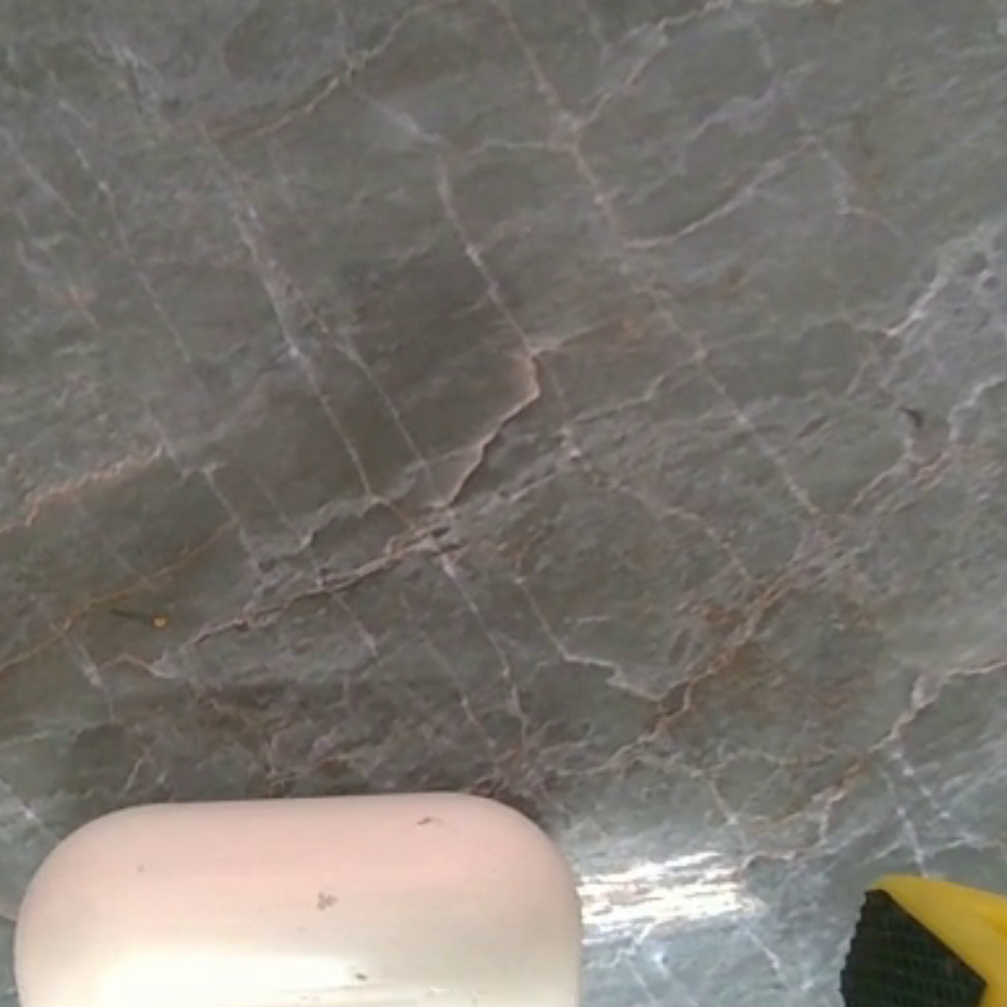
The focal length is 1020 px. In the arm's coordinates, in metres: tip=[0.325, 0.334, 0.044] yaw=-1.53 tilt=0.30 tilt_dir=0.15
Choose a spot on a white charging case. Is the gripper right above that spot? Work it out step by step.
White charging case: pixel (298, 979)
Spot straight below the gripper: (398, 879)
Error right in the picture ≈ -0.009 m
Error up in the picture ≈ -0.009 m
Picture right, in the arm's axes = (cos(yaw), sin(yaw)) = (cos(-1.53), sin(-1.53)) = (0.041, -0.999)
Picture up, in the arm's axes = (-sin(yaw), cos(yaw)) = (0.999, 0.041)
Move = error right * picture right + error up * picture up = -0.009 * (0.041, -0.999) + (-0.009) * (0.999, 0.041) = (-0.009, 0.009) m
Goal = tip + move = (0.325, 0.334) + (-0.009, 0.009) = (0.316, 0.343) m
Distance to move = sqrt((-0.009)^2 + 0.009^2) = 0.013 m
Lined up (within 0.02 m)? 0.013 < 0.02, so yes
